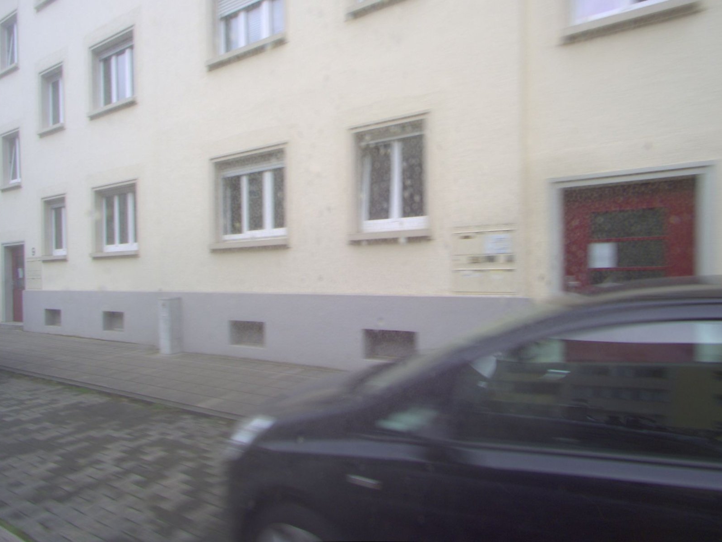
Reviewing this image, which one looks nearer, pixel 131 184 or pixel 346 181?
pixel 346 181

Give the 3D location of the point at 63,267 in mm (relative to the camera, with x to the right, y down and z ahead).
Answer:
(-7353, -90, 11049)

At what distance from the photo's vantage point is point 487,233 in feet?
17.4

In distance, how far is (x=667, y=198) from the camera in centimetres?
464

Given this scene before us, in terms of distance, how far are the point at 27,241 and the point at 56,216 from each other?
1.45m

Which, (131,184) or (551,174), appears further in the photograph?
(131,184)

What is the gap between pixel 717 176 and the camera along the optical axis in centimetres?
429

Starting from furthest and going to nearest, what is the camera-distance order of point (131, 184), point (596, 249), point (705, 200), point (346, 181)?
point (131, 184) → point (346, 181) → point (596, 249) → point (705, 200)

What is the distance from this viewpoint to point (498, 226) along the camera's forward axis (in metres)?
5.25

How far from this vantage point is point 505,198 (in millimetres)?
5219

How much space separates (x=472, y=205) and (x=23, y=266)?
44.4ft

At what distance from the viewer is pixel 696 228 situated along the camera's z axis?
177 inches

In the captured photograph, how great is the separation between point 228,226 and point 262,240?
40.3 inches

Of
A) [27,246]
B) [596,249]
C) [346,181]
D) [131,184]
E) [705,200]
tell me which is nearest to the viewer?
[705,200]

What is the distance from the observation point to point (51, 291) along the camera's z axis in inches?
441

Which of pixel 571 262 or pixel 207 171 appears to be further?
pixel 207 171

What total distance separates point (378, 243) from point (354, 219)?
20.5 inches

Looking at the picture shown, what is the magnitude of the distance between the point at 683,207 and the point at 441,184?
2579mm

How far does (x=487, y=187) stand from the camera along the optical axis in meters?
5.32

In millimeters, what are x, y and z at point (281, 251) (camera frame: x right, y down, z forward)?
(-1250, -298, 7029)

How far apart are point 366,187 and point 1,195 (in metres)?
12.6

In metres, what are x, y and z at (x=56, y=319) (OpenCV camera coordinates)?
(-7.87, 1.19, 11.51)

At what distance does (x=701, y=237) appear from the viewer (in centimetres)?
448
